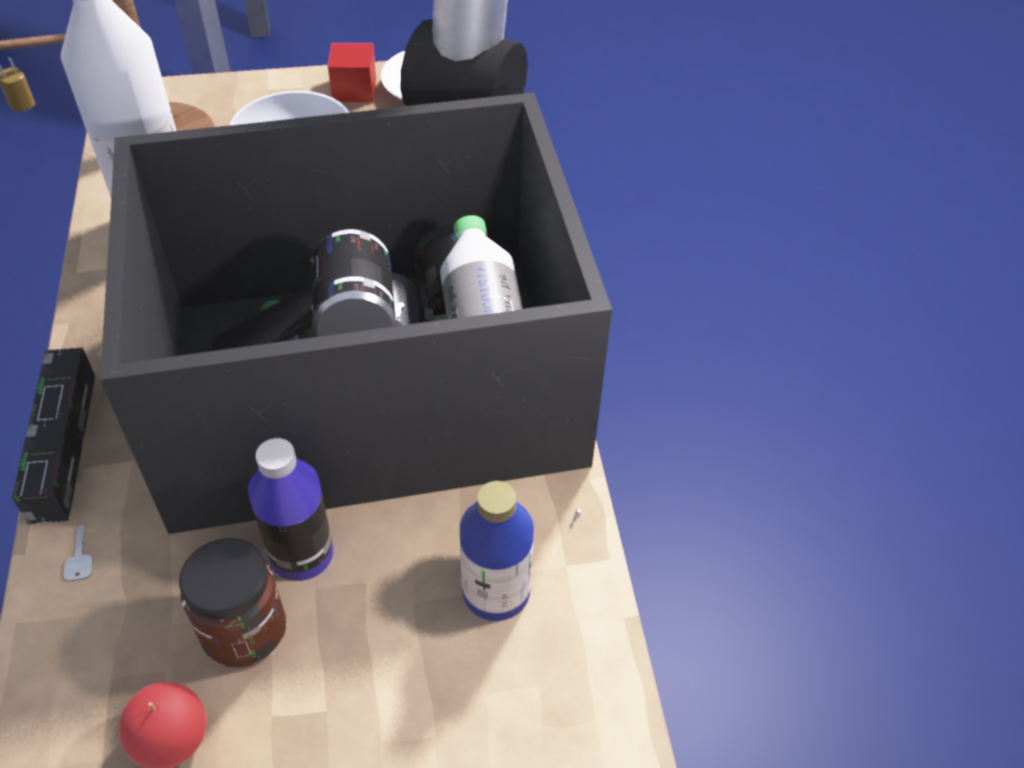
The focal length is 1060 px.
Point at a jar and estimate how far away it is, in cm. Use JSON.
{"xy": [232, 602], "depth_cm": 81.8}
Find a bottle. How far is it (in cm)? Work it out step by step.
Location: (290, 512)
Edge pixels: (256, 518), (322, 499)
Apparent size = sqrt((322 - 256)**2 + (518 - 499)**2) = 69 px
Real size ~ 5.5 cm
Distance from the camera = focal length * real size / apparent size = 1060 * 5.5 / 69 = 84.5 cm
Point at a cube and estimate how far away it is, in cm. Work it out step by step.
Location: (352, 72)
Edge pixels: (352, 43), (352, 101)
Apparent size = 101 - 43 = 58 px
Real size ~ 7.4 cm
Distance from the camera = focal length * real size / apparent size = 1060 * 7.4 / 58 = 135.2 cm
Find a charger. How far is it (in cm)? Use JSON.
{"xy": [15, 89], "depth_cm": 115.3}
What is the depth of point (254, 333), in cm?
105.6
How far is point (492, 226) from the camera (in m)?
1.148
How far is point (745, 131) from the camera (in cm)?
288.4
